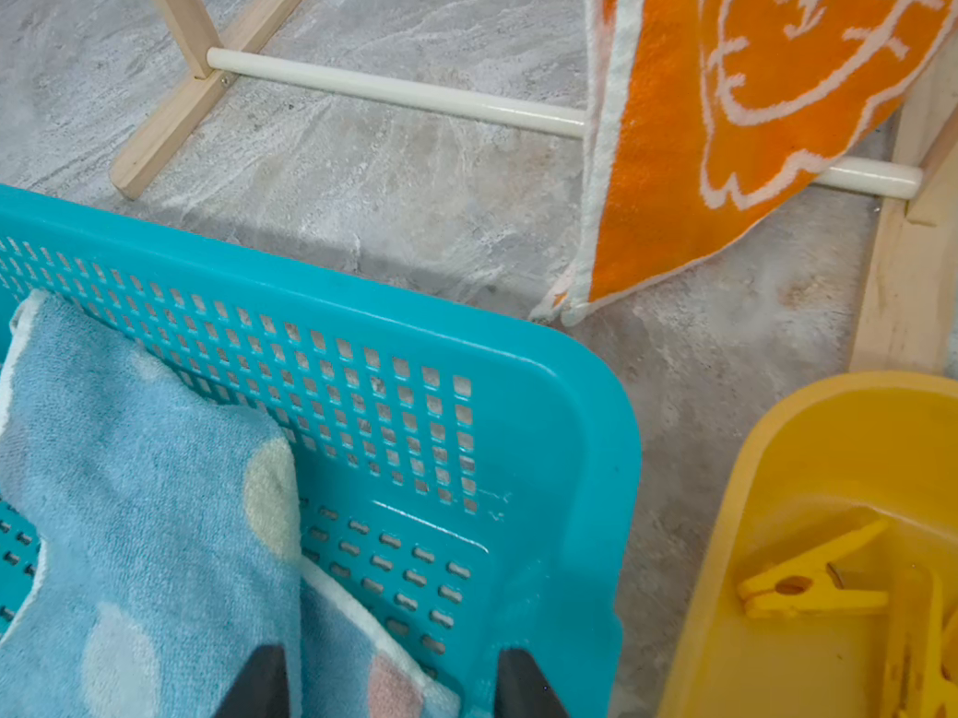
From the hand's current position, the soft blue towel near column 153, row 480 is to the left.
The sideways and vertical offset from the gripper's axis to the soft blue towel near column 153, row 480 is 3.7 in left and 2.4 in down.
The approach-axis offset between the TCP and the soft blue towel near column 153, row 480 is 4.5 in.
